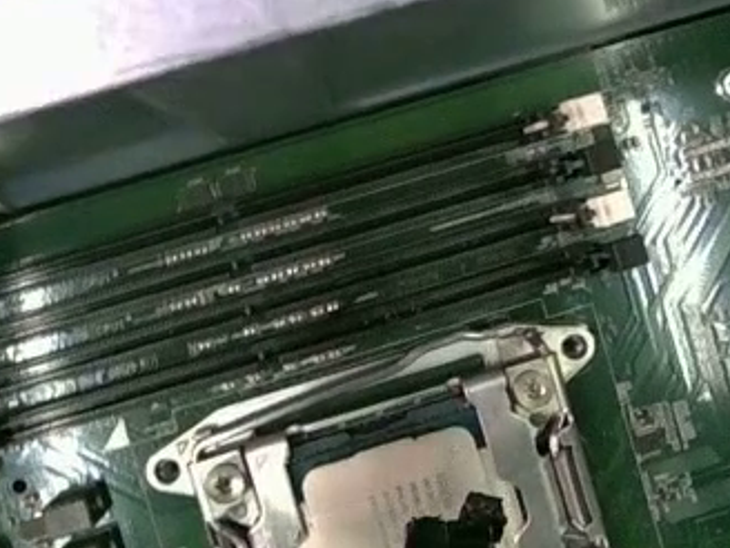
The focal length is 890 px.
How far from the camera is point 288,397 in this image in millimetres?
198

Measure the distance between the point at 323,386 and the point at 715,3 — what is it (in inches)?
4.80

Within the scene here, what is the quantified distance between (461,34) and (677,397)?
0.354 ft

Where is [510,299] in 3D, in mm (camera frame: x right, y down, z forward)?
(33, 6, 199)

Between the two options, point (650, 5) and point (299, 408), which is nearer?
point (650, 5)

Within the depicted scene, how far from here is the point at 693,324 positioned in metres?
0.202

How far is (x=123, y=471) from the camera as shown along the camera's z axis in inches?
7.90

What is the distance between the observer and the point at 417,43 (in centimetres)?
13.8

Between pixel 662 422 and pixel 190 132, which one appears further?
pixel 662 422

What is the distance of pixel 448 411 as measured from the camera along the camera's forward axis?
7.69 inches

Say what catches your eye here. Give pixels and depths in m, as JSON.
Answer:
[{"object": "socket", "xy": [386, 497], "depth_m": 0.194}]

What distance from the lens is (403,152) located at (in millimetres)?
196

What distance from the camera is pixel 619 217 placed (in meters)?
0.182

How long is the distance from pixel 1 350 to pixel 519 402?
114 mm

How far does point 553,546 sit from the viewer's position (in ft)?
0.647

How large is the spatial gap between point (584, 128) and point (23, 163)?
0.368 feet

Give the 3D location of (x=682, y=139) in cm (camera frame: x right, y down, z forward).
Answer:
(7.3, -3.1, 19.8)
